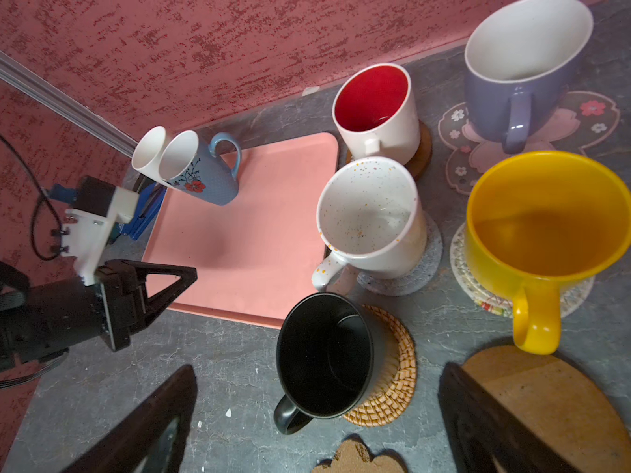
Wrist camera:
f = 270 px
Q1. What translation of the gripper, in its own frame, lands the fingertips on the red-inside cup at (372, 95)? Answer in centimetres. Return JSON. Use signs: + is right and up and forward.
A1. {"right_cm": 7.3, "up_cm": 7.8, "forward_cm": 28.2}

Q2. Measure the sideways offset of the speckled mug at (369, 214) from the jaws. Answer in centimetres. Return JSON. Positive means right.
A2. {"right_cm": 6.9}

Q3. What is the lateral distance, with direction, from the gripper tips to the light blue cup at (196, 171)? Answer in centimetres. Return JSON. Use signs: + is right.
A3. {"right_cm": -16.1}

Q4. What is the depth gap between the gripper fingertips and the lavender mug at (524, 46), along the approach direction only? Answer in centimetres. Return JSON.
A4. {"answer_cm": 24.0}

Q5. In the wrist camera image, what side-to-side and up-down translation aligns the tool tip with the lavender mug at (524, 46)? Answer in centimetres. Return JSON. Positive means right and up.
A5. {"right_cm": 20.8, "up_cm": 12.0}

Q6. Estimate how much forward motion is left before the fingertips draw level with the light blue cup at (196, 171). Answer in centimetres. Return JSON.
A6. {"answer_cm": 31.0}

